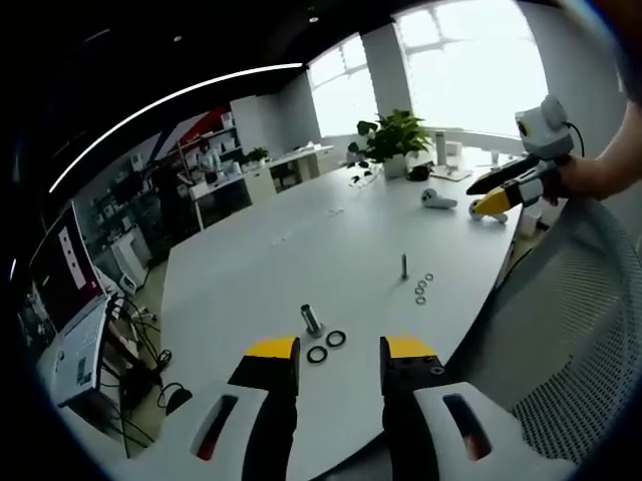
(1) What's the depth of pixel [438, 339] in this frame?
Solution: Approx. 0.287 meters
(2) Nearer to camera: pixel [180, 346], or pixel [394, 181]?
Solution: Pixel [180, 346]
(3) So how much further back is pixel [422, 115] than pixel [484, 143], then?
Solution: Approx. 0.456 meters
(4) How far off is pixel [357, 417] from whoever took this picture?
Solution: Approx. 0.213 meters
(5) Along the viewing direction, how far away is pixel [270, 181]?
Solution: Approx. 2.911 meters
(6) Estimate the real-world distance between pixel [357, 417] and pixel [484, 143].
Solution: Approx. 2.568 meters
